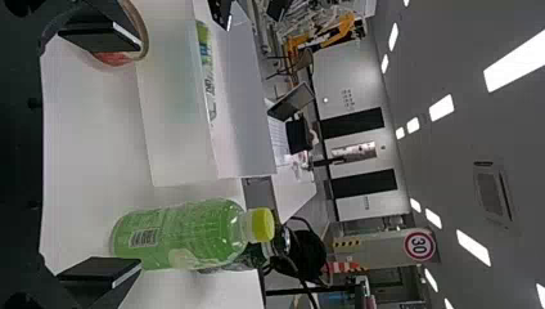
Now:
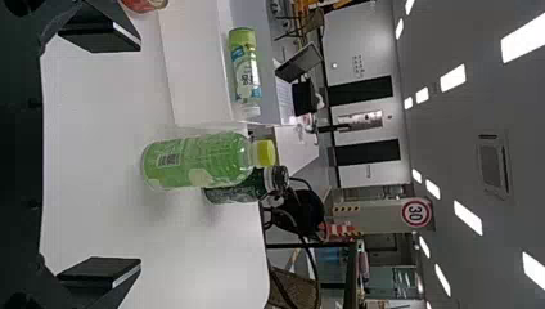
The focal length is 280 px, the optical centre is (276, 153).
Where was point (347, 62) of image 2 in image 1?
[337, 96]
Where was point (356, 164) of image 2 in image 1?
[354, 196]
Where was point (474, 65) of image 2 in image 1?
[461, 95]
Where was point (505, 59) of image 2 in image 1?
[490, 89]
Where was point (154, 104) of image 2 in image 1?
[130, 167]
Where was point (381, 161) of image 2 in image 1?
[378, 192]
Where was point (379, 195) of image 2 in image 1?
[379, 226]
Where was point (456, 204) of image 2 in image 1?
[460, 233]
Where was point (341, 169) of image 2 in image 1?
[338, 202]
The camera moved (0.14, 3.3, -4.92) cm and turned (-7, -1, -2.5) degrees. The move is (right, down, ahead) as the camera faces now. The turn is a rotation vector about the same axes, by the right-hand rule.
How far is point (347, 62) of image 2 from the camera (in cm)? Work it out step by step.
Match in image 1: (337, 96)
Lens distortion: small
Corrected for the turn = (337, 96) rotated by (7, 1, 2.5) degrees = (348, 62)
Shift in x = 348 − 347 = 1 px, too small to triangulate
Estimated depth ≈ 804.6 cm
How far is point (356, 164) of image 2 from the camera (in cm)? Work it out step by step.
Match in image 1: (354, 196)
Lens distortion: small
Corrected for the turn = (354, 196) rotated by (7, 1, 2.5) degrees = (357, 165)
Shift in x = 357 − 356 = 1 px, too small to triangulate
Estimated depth ≈ 867.4 cm
